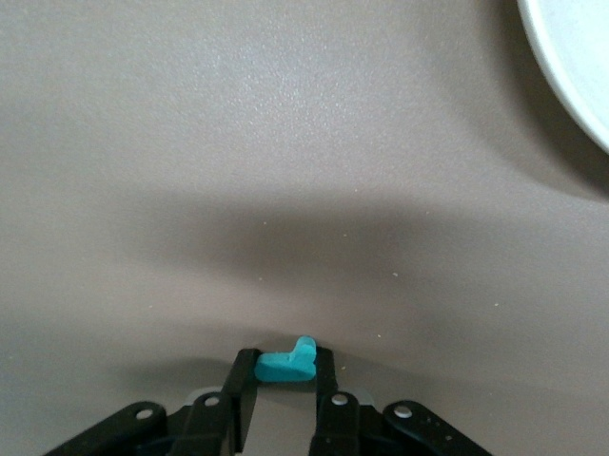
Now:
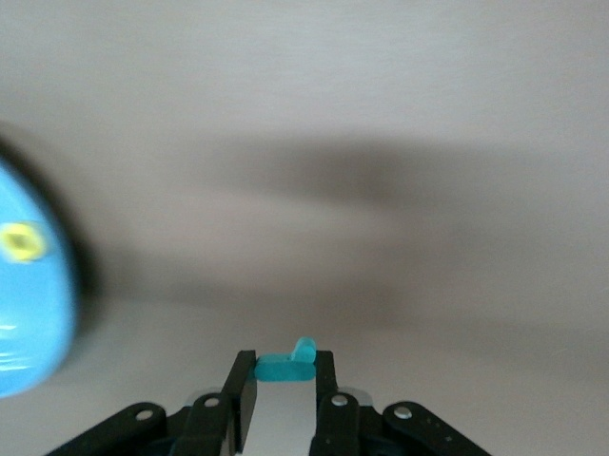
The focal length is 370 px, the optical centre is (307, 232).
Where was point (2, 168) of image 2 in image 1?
out of view
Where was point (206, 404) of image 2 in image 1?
on the gripper
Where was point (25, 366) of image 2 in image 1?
out of view
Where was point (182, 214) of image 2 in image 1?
out of view
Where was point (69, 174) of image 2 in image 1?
out of view
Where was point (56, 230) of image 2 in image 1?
out of view
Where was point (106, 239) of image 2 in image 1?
out of view
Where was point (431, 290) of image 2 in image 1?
[166, 263]
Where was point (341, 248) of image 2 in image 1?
[31, 189]
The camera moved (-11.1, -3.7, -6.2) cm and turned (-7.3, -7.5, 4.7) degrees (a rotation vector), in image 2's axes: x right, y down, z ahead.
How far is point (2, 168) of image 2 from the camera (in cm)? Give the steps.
Same point in image 1: out of view, so can't triangulate
Depth ≈ 20.3 cm
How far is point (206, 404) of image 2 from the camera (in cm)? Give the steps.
Same point in image 1: it moves with the camera, so can't triangulate
Depth ≈ 11.5 cm
